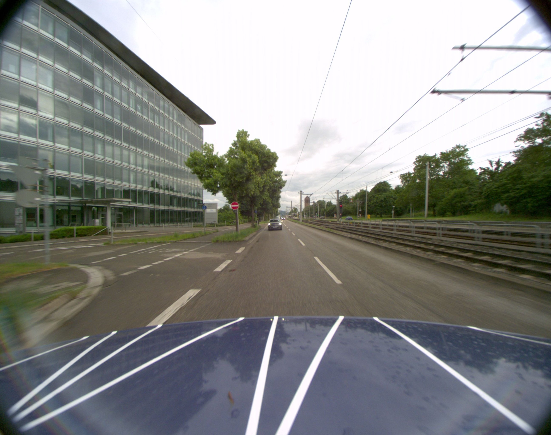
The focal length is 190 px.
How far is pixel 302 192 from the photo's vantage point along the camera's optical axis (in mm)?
46804

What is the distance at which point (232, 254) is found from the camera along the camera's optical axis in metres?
8.93

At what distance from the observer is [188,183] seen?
51.5 m

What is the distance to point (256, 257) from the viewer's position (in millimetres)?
8150

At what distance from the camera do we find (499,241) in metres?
9.16

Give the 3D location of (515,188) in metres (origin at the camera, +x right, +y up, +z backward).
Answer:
(26.02, 3.36, -21.07)

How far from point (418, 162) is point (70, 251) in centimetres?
6568

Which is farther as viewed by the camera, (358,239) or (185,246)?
(185,246)

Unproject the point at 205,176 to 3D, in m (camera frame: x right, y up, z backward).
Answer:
(-5.23, 3.21, -14.30)

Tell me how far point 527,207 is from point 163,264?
32.9 m

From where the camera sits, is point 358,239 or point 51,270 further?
point 358,239

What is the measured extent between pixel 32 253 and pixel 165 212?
33.3 meters

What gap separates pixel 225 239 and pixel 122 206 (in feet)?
100

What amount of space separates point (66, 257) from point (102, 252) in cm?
142

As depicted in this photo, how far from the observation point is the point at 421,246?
867 cm

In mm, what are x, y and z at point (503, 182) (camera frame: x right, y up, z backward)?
(26269, 4310, -22353)

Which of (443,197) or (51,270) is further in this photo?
(443,197)

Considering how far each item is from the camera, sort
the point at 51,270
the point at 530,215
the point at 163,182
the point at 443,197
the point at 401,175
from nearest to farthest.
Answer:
the point at 51,270 < the point at 530,215 < the point at 443,197 < the point at 163,182 < the point at 401,175

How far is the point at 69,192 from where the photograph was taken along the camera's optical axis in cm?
3246

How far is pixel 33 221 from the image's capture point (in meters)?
27.3

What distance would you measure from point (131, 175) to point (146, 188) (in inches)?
134

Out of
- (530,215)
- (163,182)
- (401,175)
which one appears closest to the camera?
(530,215)

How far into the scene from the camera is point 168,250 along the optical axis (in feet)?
36.7
